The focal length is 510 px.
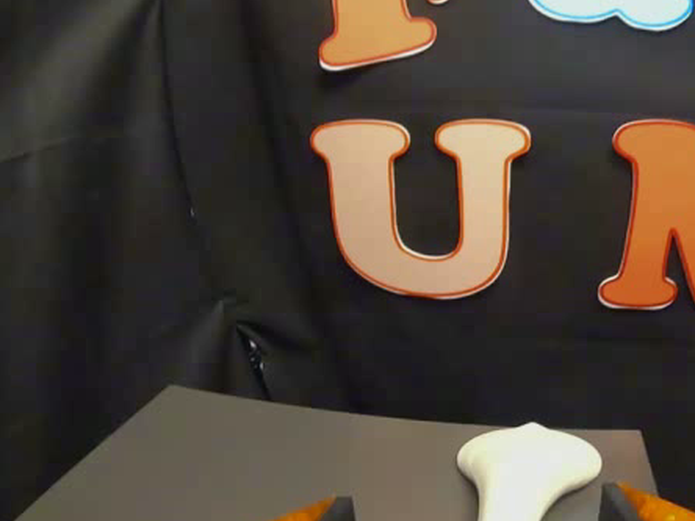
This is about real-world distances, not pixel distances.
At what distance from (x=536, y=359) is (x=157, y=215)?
0.719 m

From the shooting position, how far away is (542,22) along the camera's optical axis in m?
0.627

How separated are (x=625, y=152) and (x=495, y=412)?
0.574 m

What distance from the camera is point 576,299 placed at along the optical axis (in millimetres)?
736

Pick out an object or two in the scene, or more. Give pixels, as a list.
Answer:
- grey table (196,481)

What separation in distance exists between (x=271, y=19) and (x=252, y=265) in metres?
0.509

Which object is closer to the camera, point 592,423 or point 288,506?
point 288,506

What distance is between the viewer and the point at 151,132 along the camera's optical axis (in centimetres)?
81.8

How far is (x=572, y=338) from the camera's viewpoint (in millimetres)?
756

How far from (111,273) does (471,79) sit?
667 millimetres

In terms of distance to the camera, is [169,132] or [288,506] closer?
[288,506]

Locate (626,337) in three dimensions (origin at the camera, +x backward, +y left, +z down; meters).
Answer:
(-0.708, -0.441, 0.141)

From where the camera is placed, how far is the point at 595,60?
2.019ft

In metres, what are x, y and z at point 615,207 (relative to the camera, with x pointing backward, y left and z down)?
(-0.665, -0.390, -0.096)

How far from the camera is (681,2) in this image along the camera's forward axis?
0.526 metres

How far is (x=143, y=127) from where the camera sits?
80.1 cm

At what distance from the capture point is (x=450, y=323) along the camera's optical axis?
2.808 feet
